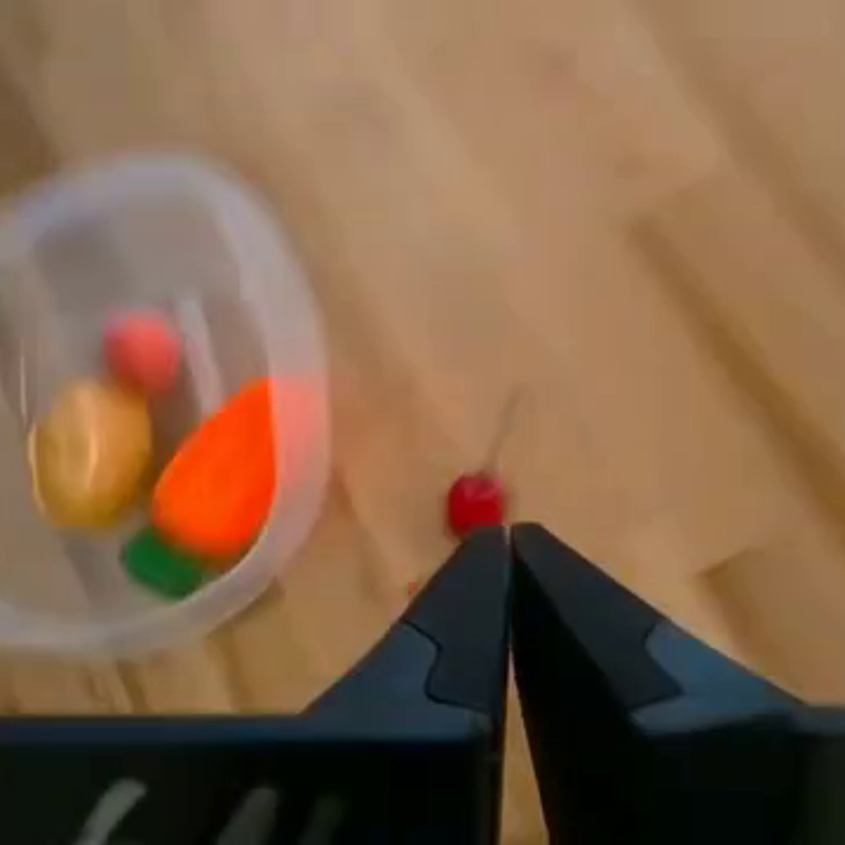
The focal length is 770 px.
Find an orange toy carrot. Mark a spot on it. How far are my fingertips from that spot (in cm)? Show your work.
Where the fingertips would meet: pixel (510, 558), depth ≈ 10.9 cm
Orange toy carrot: pixel (217, 484), depth ≈ 26.4 cm
Ahead = object depth − fingertip depth = 26.4 − 10.9 = 15.5 cm
Right of the fingertips ≈ -8.6 cm
Down from the fingertips ≈ 0.1 cm
Total distance = √(ahead² + right² + down²) = √(15.5² + (-8.6)² + 0.1²) = 17.7 cm
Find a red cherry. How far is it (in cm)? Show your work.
Location: (477, 494)
Opposite edges: (447, 504), (505, 504)
Apparent size = 505 − 447 = 58 px
Actual size ≈ 2.0 cm
Distance = focal length × actual size / apparent size = 770 × 2.0 / 58 = 26.6 cm
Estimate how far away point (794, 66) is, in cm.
25.3
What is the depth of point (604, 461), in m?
0.26
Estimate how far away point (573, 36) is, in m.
0.28
